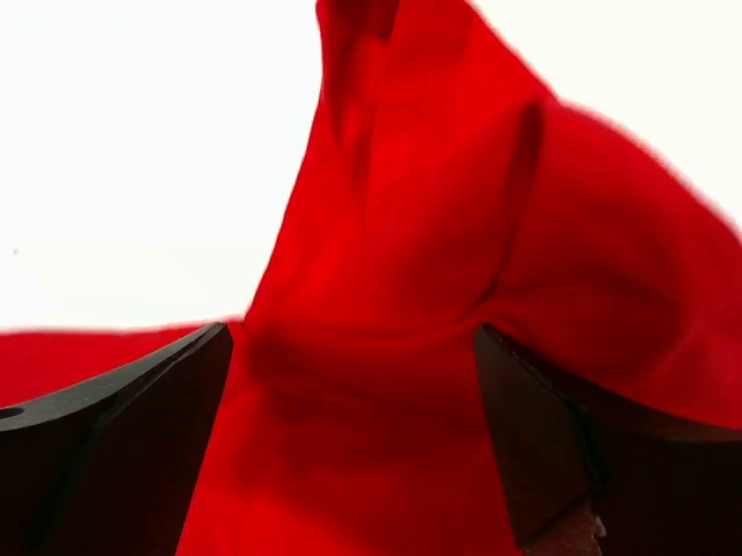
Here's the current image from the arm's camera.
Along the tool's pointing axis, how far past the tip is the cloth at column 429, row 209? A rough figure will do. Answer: 2cm
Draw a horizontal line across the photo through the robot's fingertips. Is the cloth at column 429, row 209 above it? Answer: yes
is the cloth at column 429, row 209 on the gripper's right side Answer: yes
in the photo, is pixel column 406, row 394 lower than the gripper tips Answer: yes
